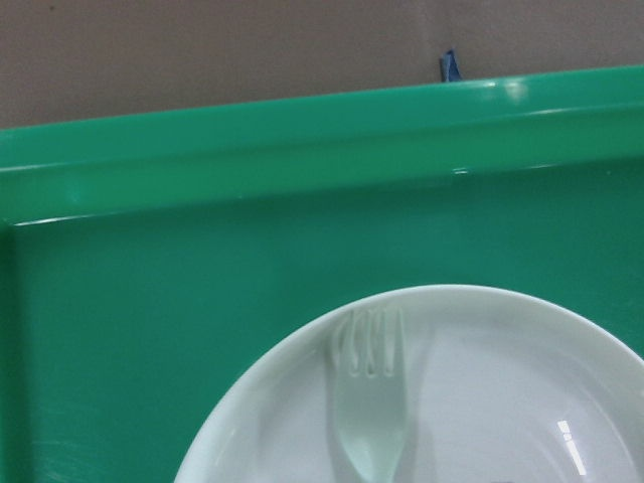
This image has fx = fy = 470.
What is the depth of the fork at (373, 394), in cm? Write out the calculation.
True size ≈ 2.7 cm
Endpoints: (328, 396), (406, 393)
Size in pixels = √((406 - 328)² + (396 - 393)²) = 78 px
Distance from the camera = focal length · true size / size in pixels = 470 · 2.7 / 78 = 16.3 cm
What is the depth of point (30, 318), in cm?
16.7
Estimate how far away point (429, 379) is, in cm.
16.3
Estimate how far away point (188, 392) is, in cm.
16.8
